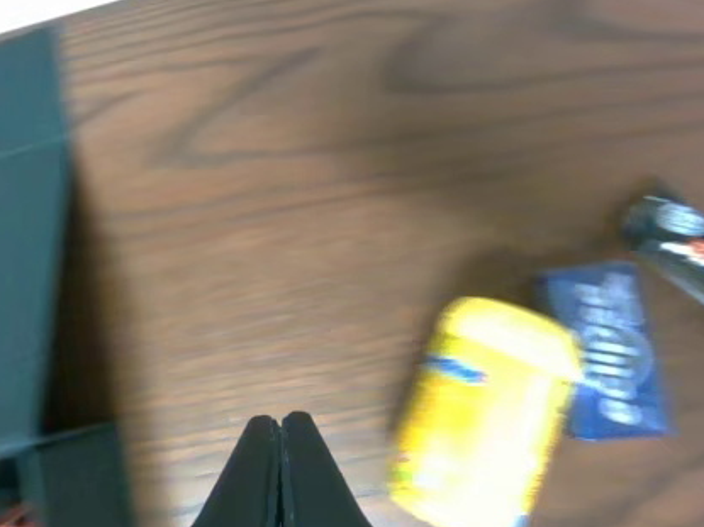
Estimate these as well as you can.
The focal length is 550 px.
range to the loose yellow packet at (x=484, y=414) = 229 millimeters
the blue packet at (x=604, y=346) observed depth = 263 millimeters
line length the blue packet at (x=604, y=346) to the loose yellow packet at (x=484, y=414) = 72 millimeters
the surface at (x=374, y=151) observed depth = 302 millimeters
